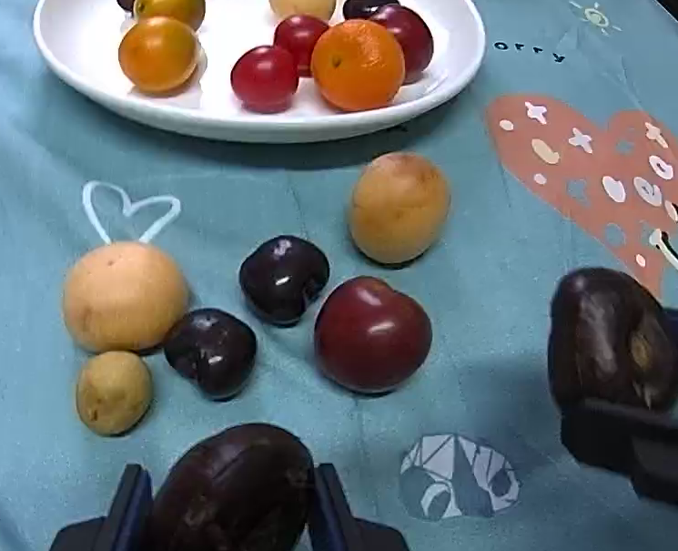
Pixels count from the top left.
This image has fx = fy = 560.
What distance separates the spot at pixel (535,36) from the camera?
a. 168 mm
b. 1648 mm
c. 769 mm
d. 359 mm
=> d
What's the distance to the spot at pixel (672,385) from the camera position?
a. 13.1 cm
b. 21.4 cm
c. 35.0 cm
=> a
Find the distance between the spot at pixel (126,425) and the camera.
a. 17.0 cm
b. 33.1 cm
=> a
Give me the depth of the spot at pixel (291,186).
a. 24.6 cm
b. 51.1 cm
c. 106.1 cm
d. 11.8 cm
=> a
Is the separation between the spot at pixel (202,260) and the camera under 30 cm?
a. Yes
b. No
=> a
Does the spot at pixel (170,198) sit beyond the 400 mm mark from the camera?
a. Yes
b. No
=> b
